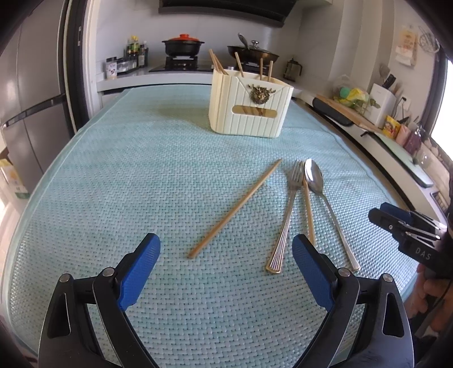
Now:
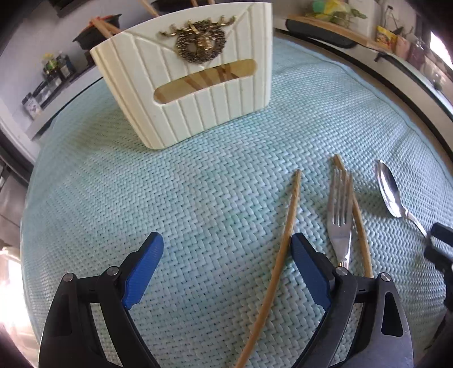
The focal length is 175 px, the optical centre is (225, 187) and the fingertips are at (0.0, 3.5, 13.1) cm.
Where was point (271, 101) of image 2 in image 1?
[279, 137]
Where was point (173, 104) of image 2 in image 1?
[237, 115]
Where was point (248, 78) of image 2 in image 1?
[271, 119]
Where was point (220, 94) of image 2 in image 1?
[257, 121]
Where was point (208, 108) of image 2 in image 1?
[249, 125]
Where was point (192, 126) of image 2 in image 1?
[239, 130]
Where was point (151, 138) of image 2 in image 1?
[219, 125]
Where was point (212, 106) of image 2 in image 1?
[251, 125]
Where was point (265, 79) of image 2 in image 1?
[279, 123]
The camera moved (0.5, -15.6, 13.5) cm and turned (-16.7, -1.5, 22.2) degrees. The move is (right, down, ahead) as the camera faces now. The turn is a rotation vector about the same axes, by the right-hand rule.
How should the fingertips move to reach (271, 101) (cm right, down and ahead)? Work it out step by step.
Same point in image 1: (279, 137)
Lens distortion: significant, but it mostly cancels in the depth
With the camera's turn undone = (279, 137) rotated by (16.7, 1.5, -22.2) degrees = (255, 54)
Shift in y = 54 − 101 = -47 px
Pixels from centre = 54 − 187 = -133 px
Depth = (focal length × move down − pixels from centre × move ahead) ÷ shift = (175 × (-15.6) − (-133) × 13.5) ÷ (-47) = (-2730 − (-1795.5)) ÷ (-47) = -934.5 ÷ (-47) = 19.9 cm
Right of the camera ≈ 5.9 cm
Down from the camera ≈ -11.1 cm
Offset = (right, down, depth) − fingertips = (5.9, -11.1, 19.9) − (0.0, 3.5, 13.1) = (5.9, -14.6, 6.8) cm
Between the fingers? no
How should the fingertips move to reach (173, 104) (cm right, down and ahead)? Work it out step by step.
Same point in image 1: (237, 115)
Lens distortion: significant, but it mostly cancels in the depth
With the camera's turn undone = (237, 115) rotated by (16.7, 1.5, -22.2) degrees = (200, 46)
Shift in y = 46 − 104 = -58 px
Pixels from centre = 46 − 187 = -141 px
Depth = (focal length × move down − pixels from centre × move ahead) ÷ shift = (175 × (-15.6) − (-141) × 13.5) ÷ (-58) = (-2730 − (-1903.5)) ÷ (-58) = -826.5 ÷ (-58) = 14.2 cm
Right of the camera ≈ -4.7 cm
Down from the camera ≈ -7.5 cm
Offset = (right, down, depth) − fingertips = (-4.7, -7.5, 14.2) − (0.0, 3.5, 13.1) = (-4.7, -11.0, 1.1) cm
Between the fingers? no
